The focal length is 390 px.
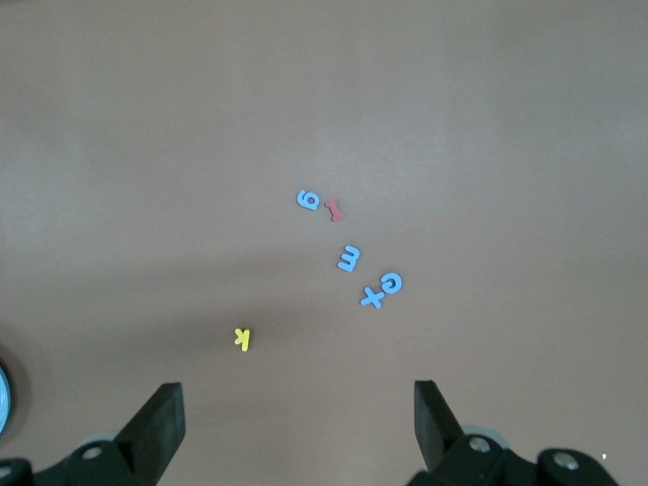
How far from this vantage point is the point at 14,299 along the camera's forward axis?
615 millimetres

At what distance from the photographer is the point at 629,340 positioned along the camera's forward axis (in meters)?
0.639

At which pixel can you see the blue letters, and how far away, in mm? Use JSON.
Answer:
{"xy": [347, 257], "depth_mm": 612}

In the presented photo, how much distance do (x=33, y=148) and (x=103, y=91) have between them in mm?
140

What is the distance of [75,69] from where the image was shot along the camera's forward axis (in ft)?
1.915

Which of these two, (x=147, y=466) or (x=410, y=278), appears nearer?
(x=147, y=466)

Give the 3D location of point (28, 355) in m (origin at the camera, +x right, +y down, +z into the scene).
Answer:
(-0.479, 0.179, 0.625)

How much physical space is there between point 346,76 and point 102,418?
674mm

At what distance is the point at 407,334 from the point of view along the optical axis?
2.072ft

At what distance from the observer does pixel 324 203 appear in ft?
1.992

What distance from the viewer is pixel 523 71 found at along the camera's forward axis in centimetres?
59.3

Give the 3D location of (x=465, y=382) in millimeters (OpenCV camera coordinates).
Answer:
(229, 227, 642)

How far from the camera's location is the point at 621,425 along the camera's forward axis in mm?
654

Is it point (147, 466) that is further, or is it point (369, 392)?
point (369, 392)

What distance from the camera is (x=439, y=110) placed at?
598 millimetres

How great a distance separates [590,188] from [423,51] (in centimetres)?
34.0

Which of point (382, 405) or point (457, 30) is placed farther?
point (382, 405)

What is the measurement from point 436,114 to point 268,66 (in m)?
0.266
